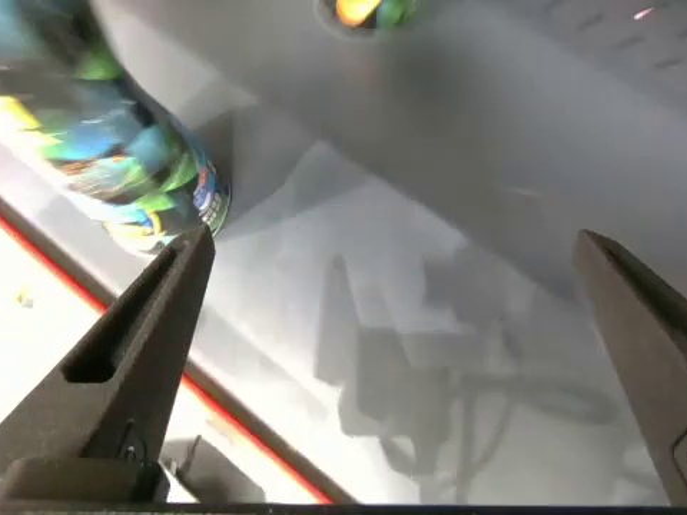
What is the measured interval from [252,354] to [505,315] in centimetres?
14.8

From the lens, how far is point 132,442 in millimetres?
81

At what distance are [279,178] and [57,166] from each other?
137 mm

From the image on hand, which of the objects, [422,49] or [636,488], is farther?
[422,49]

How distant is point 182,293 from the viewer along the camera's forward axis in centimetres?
10.4

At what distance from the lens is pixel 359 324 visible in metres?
0.271

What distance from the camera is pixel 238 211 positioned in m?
0.293

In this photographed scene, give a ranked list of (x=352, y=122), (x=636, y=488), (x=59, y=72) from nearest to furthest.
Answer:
(x=59, y=72) → (x=636, y=488) → (x=352, y=122)

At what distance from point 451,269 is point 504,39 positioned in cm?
17.4

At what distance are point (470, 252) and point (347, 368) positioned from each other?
102 millimetres

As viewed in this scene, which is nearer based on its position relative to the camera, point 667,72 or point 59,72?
point 59,72

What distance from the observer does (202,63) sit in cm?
32.5

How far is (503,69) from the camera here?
0.326 m

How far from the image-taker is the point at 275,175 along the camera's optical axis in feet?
0.988

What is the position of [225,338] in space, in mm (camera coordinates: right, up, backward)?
(-66, -45, -268)

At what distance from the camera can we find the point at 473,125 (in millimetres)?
311

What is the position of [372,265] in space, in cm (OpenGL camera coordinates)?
(1.8, -0.5, -28.2)

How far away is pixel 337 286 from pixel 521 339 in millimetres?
112

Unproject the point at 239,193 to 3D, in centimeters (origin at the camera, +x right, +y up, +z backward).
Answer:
(-6.4, 4.0, -29.7)

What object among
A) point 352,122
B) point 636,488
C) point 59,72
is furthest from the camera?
point 352,122

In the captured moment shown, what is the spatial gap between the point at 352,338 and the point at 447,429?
72mm

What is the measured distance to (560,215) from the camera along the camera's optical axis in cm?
29.2
